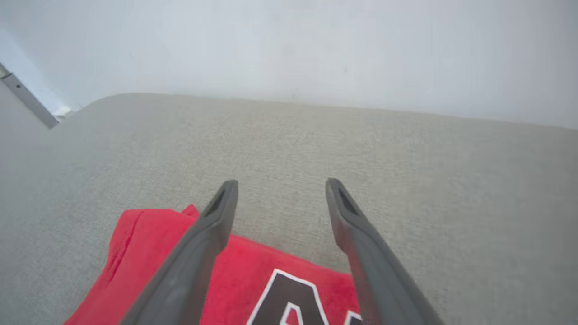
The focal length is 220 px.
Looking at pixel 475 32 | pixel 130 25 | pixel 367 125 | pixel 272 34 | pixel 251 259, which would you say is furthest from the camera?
pixel 130 25

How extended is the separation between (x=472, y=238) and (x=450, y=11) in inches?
14.62

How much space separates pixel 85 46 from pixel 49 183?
54.4 centimetres

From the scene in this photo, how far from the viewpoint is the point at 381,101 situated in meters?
0.483

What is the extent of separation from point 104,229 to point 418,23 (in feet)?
1.798

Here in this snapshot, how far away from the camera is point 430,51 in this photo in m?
0.390

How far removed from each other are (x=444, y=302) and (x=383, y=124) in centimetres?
22.7

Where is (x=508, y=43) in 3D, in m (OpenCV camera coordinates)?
(0.361, -0.225, 0.343)

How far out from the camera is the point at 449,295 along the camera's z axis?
0.163 meters

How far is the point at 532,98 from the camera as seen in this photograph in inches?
15.14

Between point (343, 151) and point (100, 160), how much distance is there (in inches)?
13.90

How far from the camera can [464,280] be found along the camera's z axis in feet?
0.550

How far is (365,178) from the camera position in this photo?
24.2 centimetres

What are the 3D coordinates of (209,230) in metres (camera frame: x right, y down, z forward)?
(-0.028, 0.018, 0.078)

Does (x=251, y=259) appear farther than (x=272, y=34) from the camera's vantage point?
No

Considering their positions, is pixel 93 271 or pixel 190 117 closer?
pixel 93 271

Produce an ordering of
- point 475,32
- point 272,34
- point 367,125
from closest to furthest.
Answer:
point 367,125, point 475,32, point 272,34

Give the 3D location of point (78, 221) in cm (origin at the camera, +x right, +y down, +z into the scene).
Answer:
(-25.1, 5.1, 25.4)

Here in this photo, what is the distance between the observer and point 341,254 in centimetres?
19.1

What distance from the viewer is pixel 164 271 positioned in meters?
0.062

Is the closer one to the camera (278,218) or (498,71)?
(278,218)

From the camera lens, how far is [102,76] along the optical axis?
675 millimetres

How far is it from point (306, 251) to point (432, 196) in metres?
0.138
